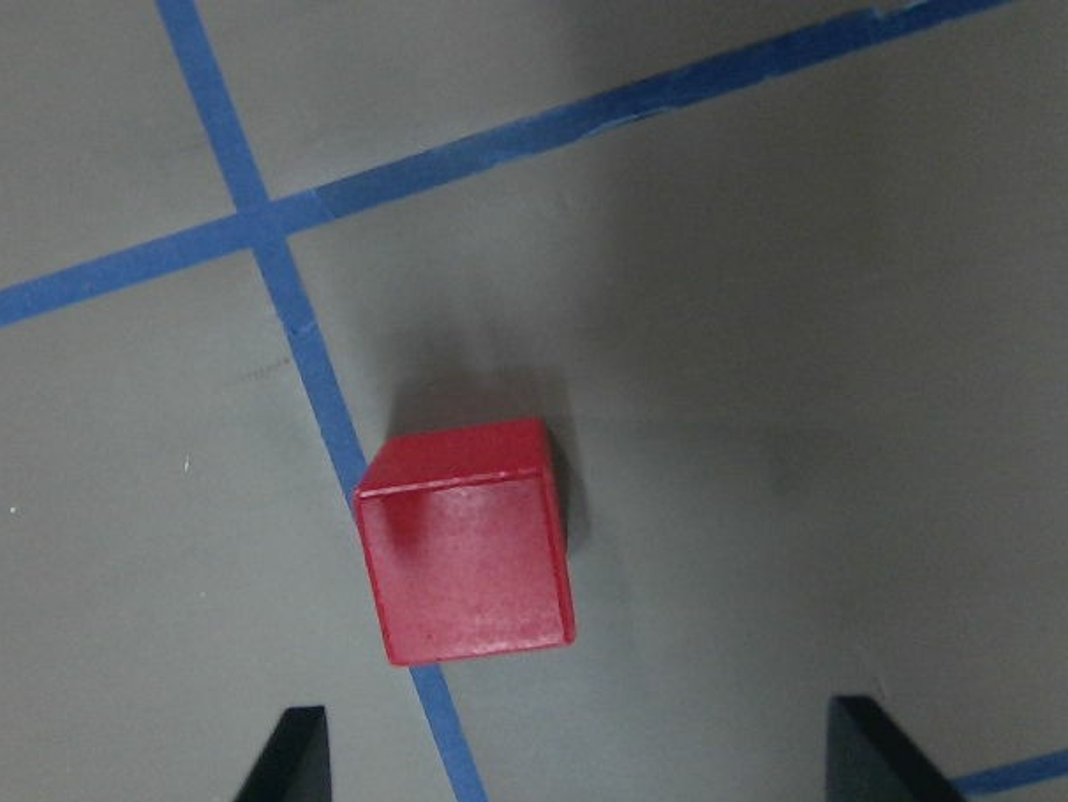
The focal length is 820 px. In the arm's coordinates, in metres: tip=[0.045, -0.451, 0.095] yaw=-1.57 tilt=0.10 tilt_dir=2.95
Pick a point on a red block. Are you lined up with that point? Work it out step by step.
Red block: at (459, 503)
Spot straight below the gripper: (563, 620)
Error right in the picture ~ -0.025 m
Error up in the picture ~ 0.030 m
Picture right, in the arm's axes = (cos(yaw), sin(yaw)) = (cos(-1.57), sin(-1.57)) = (0.001, -1.000)
Picture up, in the arm's axes = (-sin(yaw), cos(yaw)) = (1.000, 0.001)
Move = error right * picture right + error up * picture up = -0.025 * (0.001, -1.000) + 0.030 * (1.000, 0.001) = (0.030, 0.025) m
New position = tip + move = (0.045, -0.451) + (0.030, 0.025) = (0.075, -0.426) m
Distance to move = sqrt(0.030**2 + 0.025**2) = 0.039 m
Lined up (within 0.02 m)? 0.039 >= 0.02, so no
